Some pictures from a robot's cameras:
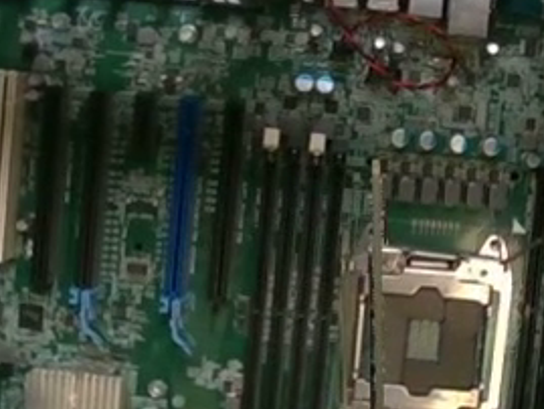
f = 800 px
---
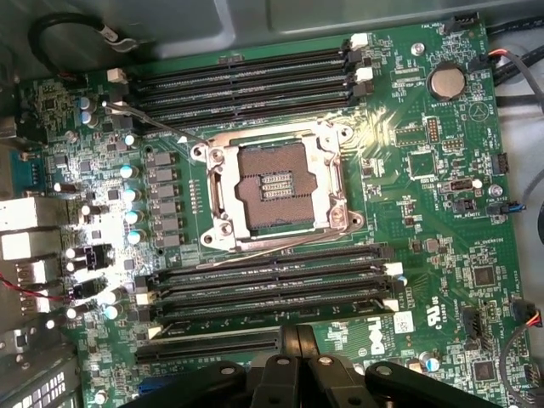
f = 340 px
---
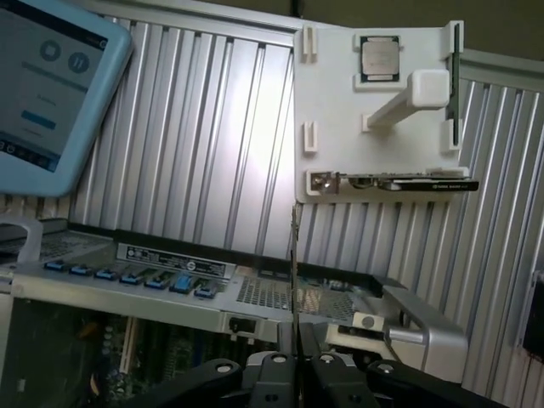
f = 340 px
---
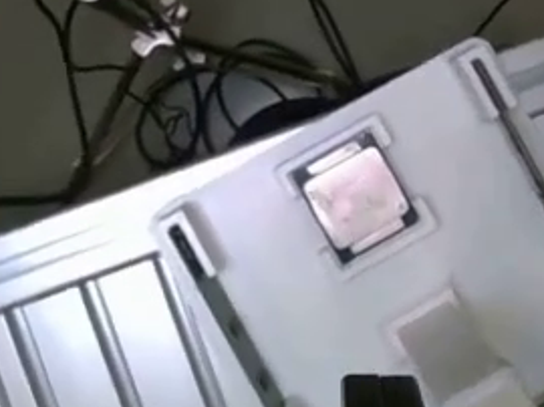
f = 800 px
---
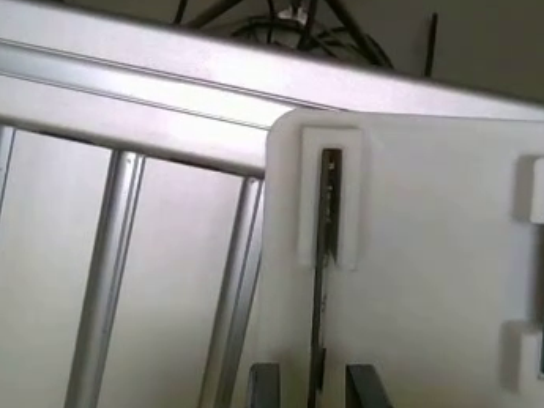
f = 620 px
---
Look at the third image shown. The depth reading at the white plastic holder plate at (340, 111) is 16 inches.
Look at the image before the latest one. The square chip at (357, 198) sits 15 inches from the camera.
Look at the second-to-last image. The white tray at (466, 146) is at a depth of 16 inches.
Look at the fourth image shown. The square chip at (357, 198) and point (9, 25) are 40 inches apart.
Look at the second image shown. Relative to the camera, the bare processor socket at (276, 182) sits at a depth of 8 inches.
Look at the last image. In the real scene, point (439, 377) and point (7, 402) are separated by 5 inches, point to point.
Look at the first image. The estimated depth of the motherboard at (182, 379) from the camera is 15 inches.
